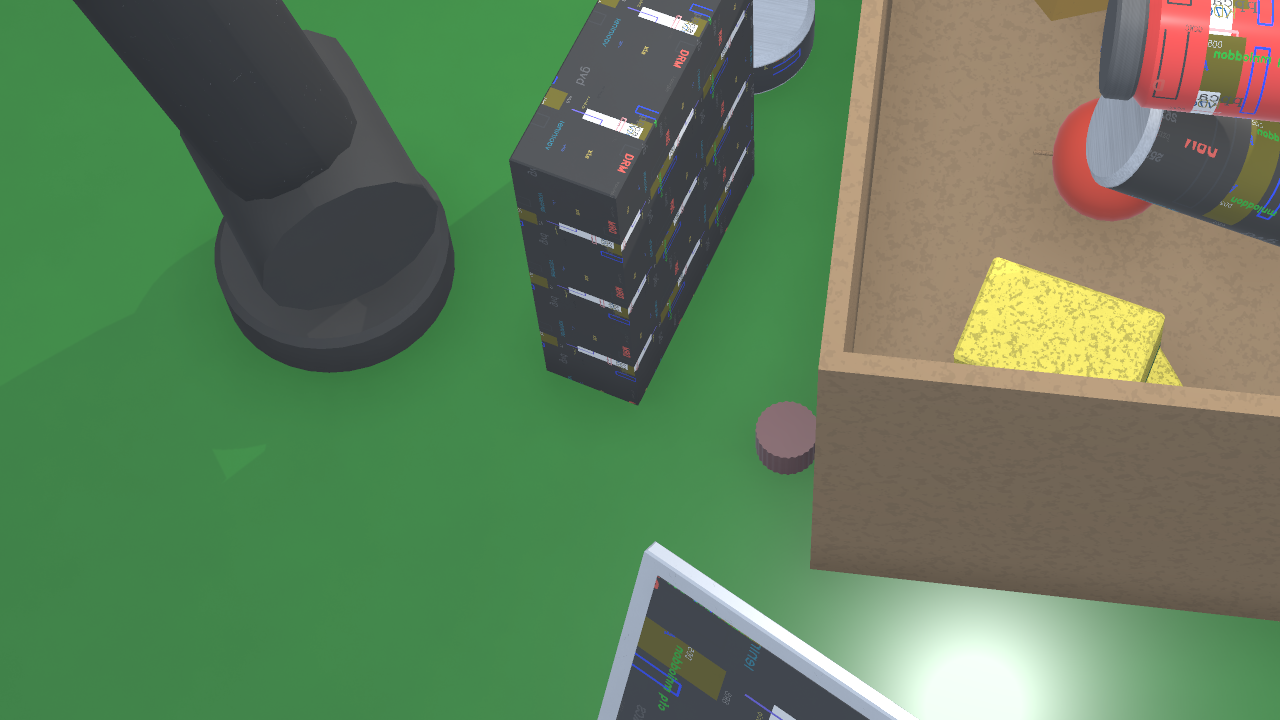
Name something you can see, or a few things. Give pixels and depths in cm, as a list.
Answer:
- box [634, 181]: 107.7 cm
- cap [786, 437]: 120.9 cm

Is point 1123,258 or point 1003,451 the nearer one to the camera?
point 1003,451

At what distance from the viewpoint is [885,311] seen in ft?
4.132

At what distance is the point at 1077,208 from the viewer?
1.253m

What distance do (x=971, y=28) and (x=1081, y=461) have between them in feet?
1.233

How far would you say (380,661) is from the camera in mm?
1185

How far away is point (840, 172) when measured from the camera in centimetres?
130.4

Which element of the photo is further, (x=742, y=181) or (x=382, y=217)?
(x=742, y=181)

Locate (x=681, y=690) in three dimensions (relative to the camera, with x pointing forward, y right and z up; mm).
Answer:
(1030, 18, -143)

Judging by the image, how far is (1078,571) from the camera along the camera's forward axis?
45.37 inches

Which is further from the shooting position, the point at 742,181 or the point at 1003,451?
the point at 742,181

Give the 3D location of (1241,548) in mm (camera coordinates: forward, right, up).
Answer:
(1102, 279, -88)

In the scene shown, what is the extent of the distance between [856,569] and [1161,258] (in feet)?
0.805

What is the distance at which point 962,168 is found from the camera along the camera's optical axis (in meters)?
1.298

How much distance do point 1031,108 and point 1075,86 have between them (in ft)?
0.095

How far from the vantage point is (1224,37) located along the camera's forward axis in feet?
3.610

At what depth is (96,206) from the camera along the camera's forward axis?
1317 millimetres

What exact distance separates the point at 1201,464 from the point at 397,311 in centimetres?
43.0
